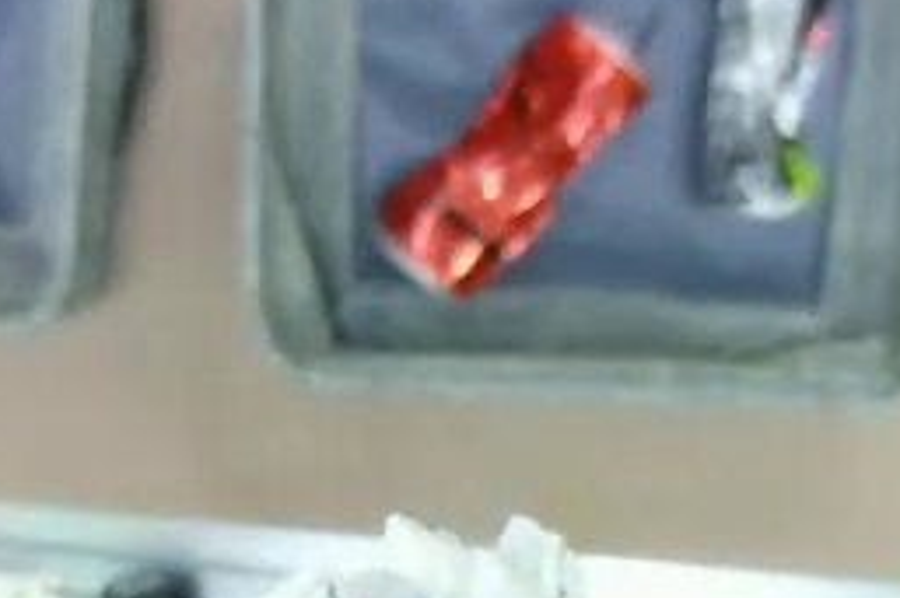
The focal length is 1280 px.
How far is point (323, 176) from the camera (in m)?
0.546
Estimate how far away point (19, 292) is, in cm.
56.5
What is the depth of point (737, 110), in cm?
50.8
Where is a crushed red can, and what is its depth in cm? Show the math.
Position in the image: (471, 211)
Endpoints: (410, 273), (624, 47)
Span in the image = sqrt((624 - 410)^2 + (273 - 47)^2) = 311 px
True span: about 12.6 cm
Distance from the camera = focal length * true span / span in the image = 1280 * 12.6 / 311 = 51.9 cm
